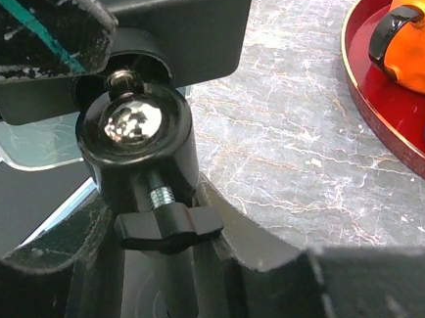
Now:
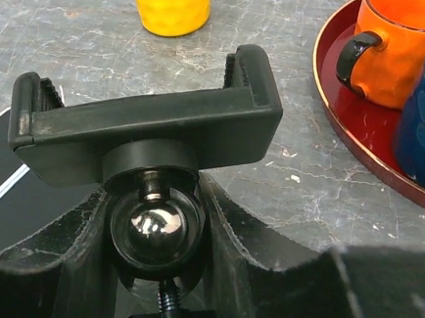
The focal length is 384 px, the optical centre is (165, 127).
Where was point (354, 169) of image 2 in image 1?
[381, 157]
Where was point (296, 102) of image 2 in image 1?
[319, 83]
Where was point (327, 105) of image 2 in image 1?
[355, 85]
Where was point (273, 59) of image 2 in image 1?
[296, 38]
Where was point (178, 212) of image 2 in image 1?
moved
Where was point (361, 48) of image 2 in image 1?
[400, 22]
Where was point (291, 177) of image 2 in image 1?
[312, 161]
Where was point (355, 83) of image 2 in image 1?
[388, 65]
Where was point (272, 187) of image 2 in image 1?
[291, 170]
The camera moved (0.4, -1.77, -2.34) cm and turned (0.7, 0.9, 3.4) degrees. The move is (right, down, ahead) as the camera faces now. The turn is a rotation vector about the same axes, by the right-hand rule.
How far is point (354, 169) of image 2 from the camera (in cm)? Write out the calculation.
Same point in image 1: (381, 157)
Lens distortion: small
With the camera's turn undone = (381, 157) rotated by (-0.7, -0.9, -3.4) degrees = (375, 149)
Parallax in x = 375 - 354 = 21 px
Pixels from centre = 375 - 165 = 210 px
Depth = (focal length * move right - pixels from centre * move ahead) / parallax = (384 * 0.4 - 210 * (-2.34)) / 21 = (153.6 - (-491.4)) / 21 = 645 / 21 = 30.7 cm
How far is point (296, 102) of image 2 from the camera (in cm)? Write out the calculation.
Same point in image 1: (319, 83)
Lens distortion: small
With the camera's turn undone = (319, 83) rotated by (-0.7, -0.9, -3.4) degrees = (309, 79)
Parallax in y = 79 - 102 = -23 px
Pixels from centre = 79 - 127 = -48 px
Depth = (focal length * move down - pixels from centre * move ahead) / parallax = (384 * (-1.77) - (-48) * (-2.34)) / (-23) = (-679.68 - 112.32) / (-23) = -792 / (-23) = 34.4 cm
